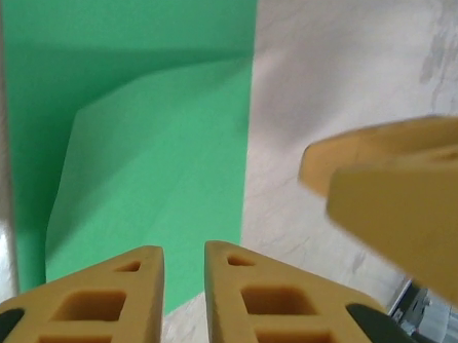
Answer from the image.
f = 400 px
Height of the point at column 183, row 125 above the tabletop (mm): 0
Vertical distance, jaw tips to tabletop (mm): 37
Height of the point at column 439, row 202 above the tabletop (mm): 77
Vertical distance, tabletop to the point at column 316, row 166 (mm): 29
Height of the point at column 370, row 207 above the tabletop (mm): 62
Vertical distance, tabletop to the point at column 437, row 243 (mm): 78
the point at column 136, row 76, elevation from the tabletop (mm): 0
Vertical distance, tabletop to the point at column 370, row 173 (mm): 60
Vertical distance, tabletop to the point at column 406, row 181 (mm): 69
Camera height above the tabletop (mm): 96
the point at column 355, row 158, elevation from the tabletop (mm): 39
